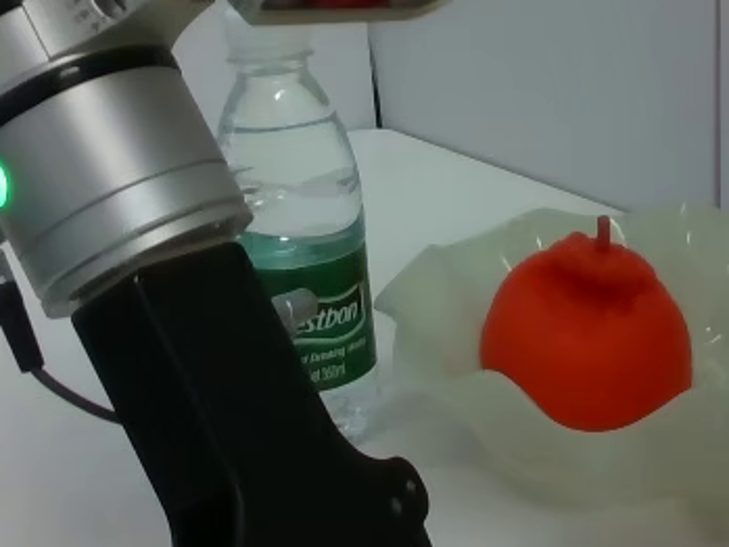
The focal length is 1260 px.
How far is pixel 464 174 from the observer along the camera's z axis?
2.927 feet

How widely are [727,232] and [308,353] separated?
21.4 centimetres

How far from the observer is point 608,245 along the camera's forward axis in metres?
0.513

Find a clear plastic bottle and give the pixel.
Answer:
(295, 236)

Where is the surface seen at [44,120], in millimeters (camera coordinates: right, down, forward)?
(-77, -37, 307)

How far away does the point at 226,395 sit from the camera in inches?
11.61

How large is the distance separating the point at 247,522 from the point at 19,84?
0.386 feet

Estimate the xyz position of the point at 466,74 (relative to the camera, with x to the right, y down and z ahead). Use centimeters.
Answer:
(7.4, -14.4, 90.5)

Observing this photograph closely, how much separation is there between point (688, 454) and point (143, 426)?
21.9cm

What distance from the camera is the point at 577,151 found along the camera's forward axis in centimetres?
80.4

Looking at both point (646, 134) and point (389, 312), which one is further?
point (646, 134)

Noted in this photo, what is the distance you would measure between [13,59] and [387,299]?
0.797 feet

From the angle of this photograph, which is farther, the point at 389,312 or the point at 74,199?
the point at 389,312

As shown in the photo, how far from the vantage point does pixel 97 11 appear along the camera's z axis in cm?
30.8

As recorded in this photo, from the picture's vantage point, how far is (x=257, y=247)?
0.488 m

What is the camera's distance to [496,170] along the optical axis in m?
0.896

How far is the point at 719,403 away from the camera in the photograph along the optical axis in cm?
43.6

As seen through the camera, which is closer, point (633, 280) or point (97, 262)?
point (97, 262)
